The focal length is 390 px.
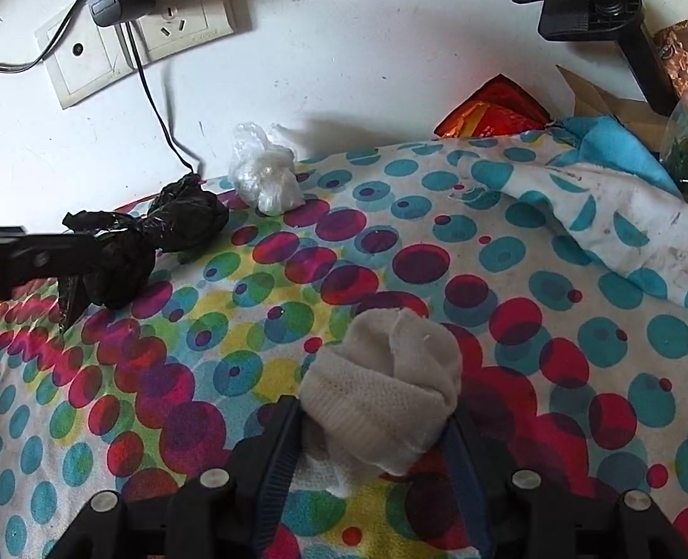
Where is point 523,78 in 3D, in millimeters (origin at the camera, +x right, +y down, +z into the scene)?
(138, -162, 251)

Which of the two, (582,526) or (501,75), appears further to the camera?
(501,75)

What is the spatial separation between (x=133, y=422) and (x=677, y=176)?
35.5 centimetres

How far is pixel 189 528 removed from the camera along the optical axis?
57 millimetres

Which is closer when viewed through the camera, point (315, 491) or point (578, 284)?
point (315, 491)

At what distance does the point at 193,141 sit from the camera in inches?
11.37

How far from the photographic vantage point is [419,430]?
9.5 centimetres

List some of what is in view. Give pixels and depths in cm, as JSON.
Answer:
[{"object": "soft rolled sock", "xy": [383, 403], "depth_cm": 9.7}]

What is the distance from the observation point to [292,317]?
18.0cm

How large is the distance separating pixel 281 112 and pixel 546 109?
21.3cm

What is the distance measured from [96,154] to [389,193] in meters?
0.266

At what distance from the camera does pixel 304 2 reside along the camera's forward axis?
0.218 metres

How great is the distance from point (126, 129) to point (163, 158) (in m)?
0.044

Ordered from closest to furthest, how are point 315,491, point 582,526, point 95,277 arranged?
point 582,526, point 315,491, point 95,277

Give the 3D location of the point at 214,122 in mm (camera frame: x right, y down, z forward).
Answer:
(-105, -127, 279)

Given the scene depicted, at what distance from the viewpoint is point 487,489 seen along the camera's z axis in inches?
2.63

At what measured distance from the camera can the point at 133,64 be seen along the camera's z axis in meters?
0.230

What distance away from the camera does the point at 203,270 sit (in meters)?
0.223
